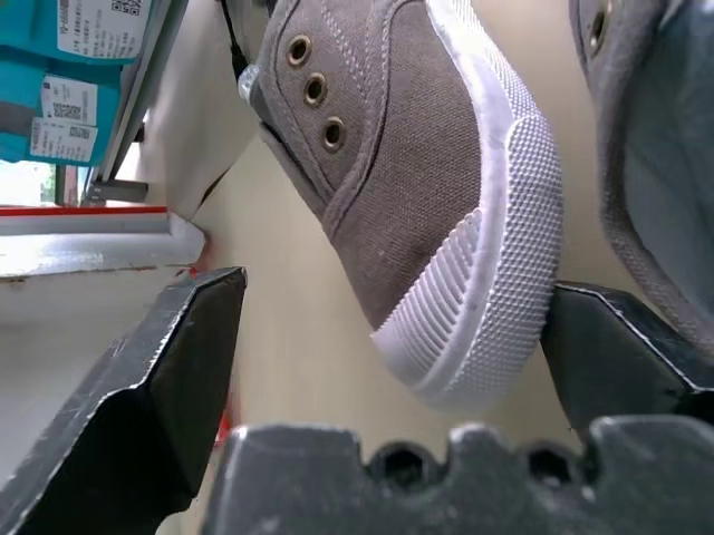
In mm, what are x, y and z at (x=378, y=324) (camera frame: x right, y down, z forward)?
(7, 15, 119)

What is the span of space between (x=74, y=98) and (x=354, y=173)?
34.8cm

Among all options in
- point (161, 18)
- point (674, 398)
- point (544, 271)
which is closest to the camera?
point (674, 398)

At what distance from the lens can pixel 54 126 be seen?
37.8cm

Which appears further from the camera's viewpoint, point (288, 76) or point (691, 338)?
point (288, 76)

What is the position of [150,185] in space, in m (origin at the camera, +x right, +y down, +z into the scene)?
(-0.266, -0.109, 0.573)

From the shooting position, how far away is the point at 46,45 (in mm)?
281

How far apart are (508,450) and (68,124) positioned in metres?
0.448

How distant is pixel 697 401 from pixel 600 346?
0.018 meters

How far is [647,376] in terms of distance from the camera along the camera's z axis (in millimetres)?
65

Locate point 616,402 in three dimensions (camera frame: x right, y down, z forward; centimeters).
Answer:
(4.3, 2.2, 7.1)

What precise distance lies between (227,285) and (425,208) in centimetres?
4.8

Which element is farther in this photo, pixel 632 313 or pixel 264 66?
pixel 264 66

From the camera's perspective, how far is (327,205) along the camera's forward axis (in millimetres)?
127

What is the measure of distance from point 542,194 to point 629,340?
3.6 cm

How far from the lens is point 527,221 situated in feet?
0.299

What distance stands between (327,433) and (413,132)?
7.7cm

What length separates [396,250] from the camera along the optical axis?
0.109 m

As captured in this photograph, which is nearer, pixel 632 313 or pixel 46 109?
pixel 632 313

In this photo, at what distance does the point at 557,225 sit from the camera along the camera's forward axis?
0.091 m

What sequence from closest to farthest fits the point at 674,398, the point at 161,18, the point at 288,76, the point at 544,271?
the point at 674,398 → the point at 544,271 → the point at 288,76 → the point at 161,18

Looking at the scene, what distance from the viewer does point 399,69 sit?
0.356 ft

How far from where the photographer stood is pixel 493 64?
102 mm
